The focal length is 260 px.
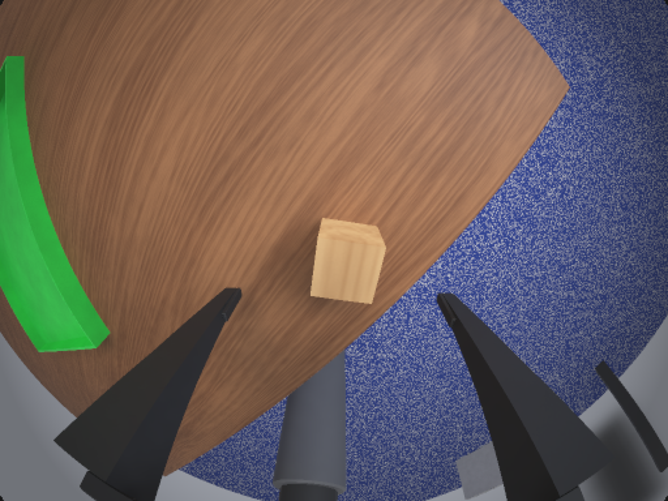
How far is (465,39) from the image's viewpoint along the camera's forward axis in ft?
0.233

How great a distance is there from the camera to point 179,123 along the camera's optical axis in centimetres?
8.8

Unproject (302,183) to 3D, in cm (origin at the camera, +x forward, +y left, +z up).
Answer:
(9.9, 1.3, 2.6)

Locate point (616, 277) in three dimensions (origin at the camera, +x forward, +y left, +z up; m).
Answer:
(0.933, -1.830, -0.173)

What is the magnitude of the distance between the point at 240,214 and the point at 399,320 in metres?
1.018

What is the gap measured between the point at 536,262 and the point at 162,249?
1276 millimetres

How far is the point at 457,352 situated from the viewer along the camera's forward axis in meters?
1.109

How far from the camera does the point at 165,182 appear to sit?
0.322ft

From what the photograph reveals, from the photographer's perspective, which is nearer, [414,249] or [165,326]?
[414,249]

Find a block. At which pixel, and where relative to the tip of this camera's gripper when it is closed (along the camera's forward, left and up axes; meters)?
(347,261), offset (-0.017, -0.002, 0.015)

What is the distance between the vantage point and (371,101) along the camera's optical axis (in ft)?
0.279

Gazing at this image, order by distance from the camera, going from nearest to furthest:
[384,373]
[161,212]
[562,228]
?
[161,212], [562,228], [384,373]

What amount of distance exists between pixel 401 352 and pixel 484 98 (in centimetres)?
118.0

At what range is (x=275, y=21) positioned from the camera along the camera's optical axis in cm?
7.1

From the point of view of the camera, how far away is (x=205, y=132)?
0.295 feet

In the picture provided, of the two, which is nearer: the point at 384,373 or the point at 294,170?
the point at 294,170

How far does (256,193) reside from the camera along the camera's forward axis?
101 mm

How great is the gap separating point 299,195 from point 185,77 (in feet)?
0.244
